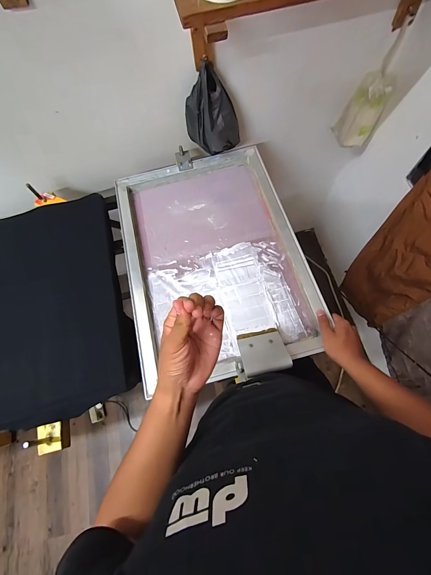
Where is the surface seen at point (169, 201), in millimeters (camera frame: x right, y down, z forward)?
(-142, -268, 857)

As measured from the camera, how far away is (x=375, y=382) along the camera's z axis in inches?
20.23

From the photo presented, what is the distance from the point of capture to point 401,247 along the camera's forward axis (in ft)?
3.214

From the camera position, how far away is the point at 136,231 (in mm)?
817

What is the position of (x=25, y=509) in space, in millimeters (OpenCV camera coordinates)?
(-905, 1054, 1312)

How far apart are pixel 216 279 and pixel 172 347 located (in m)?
0.408

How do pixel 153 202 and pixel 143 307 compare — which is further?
pixel 153 202

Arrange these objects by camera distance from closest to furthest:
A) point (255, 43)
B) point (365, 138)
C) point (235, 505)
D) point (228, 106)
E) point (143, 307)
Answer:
point (235, 505), point (143, 307), point (228, 106), point (255, 43), point (365, 138)

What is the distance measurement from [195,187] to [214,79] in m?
0.278

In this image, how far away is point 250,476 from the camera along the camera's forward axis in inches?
10.21

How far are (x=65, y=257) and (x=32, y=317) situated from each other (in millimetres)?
201

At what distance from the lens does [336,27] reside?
32.42 inches

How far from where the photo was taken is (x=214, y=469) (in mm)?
280

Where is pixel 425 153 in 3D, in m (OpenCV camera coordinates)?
(0.626, -0.401, 0.825)

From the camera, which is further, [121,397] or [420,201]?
[121,397]

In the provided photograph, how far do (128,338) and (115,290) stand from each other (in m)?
0.143

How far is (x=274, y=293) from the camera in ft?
2.353

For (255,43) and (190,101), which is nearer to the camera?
(190,101)

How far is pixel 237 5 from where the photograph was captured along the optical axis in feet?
1.579

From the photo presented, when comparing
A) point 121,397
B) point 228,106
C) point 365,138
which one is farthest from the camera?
point 121,397

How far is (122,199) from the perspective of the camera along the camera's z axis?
840 mm

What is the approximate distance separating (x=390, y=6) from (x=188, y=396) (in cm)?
107.7

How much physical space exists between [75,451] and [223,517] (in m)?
1.498
